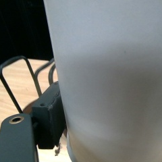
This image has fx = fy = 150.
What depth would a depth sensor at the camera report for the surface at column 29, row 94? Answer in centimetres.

approximately 43.1 cm

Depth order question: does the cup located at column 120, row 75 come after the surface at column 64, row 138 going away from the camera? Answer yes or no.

no

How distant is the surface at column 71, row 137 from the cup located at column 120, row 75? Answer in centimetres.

approximately 4.9 cm

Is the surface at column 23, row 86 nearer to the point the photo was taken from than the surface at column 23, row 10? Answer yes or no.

yes

